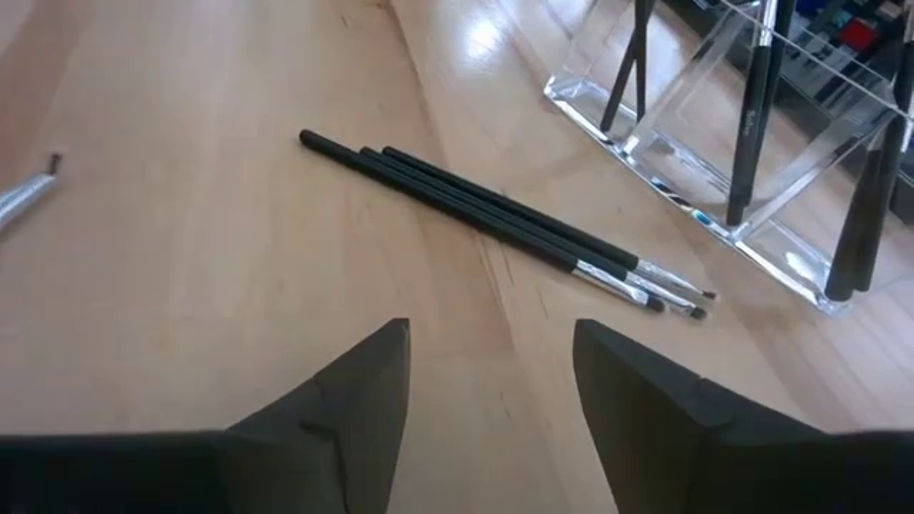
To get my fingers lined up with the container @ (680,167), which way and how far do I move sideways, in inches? right by 4.6
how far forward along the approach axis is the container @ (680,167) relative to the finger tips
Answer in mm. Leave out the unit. 167
